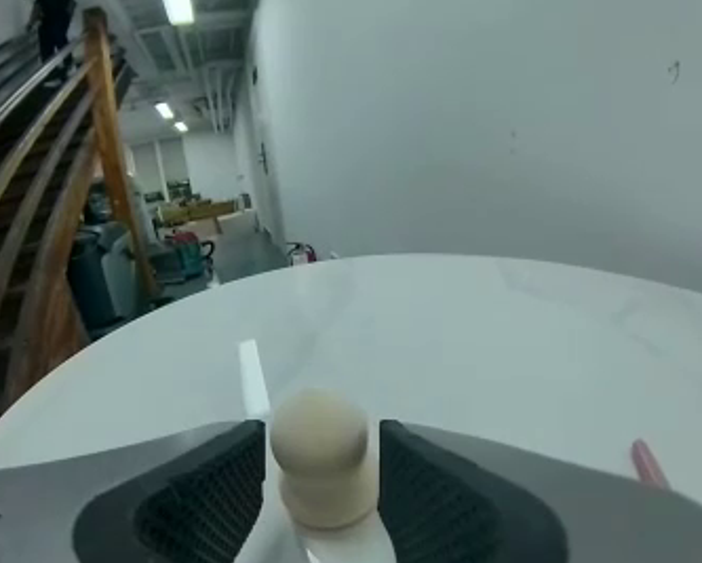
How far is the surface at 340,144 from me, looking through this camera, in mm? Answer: Roughly 1144 mm from the viewpoint.
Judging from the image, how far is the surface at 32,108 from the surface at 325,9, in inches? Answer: Around 62.4 in.
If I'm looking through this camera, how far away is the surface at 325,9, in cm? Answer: Somewhere near 94.1 cm.
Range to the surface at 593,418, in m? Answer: 0.147 m or so.
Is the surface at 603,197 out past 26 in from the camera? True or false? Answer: False.
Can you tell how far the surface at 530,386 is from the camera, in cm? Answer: Approximately 18.0 cm.
